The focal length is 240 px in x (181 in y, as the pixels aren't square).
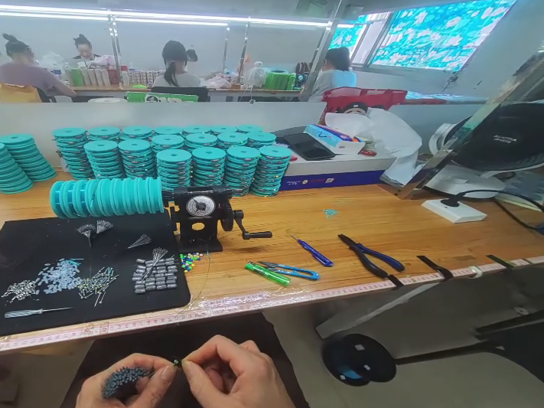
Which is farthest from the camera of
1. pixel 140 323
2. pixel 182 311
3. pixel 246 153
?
pixel 246 153

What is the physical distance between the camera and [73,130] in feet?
1.591

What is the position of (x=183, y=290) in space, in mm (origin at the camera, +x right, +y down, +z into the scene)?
(-143, 189, 379)

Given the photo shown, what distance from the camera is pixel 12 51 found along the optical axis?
43.32 inches

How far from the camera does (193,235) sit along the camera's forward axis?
468 millimetres

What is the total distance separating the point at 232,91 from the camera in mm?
2381

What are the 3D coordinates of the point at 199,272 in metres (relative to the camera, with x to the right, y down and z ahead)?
(-0.127, 0.161, 0.418)

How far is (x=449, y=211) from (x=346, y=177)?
259mm

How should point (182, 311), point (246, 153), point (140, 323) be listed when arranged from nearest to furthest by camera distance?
point (140, 323)
point (182, 311)
point (246, 153)

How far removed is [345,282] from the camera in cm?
50.0

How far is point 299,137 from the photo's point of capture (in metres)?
1.249

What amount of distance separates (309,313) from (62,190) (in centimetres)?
116.2

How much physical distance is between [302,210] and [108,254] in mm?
481

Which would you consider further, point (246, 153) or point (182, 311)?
point (246, 153)

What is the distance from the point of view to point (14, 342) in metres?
0.239

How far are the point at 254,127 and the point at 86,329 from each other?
73.6 cm

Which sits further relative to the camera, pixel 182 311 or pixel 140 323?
pixel 182 311

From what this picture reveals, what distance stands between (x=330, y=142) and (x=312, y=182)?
0.153 meters

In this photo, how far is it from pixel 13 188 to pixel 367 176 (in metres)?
1.003

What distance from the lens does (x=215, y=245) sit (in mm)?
467

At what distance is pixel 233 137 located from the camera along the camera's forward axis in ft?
2.033

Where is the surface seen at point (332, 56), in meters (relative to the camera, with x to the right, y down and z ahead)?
(0.523, -1.807, 2.419)
